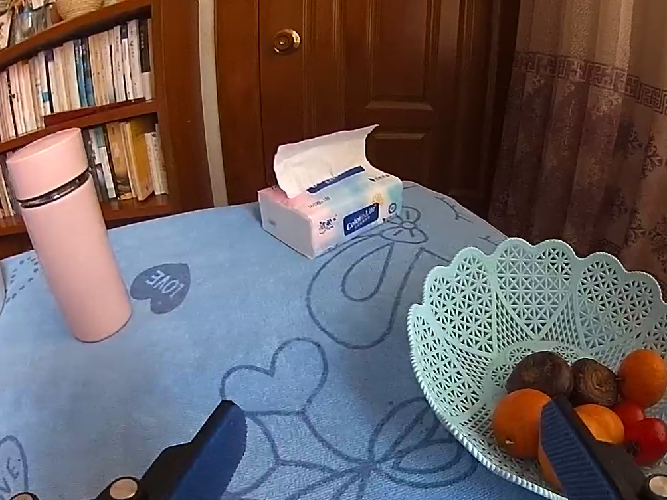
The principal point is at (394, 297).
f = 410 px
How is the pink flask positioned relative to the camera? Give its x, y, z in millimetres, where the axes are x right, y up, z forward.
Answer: (-228, 32, 230)
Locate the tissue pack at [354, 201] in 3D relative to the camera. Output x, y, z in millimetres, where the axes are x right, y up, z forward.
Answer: (-37, 86, 387)
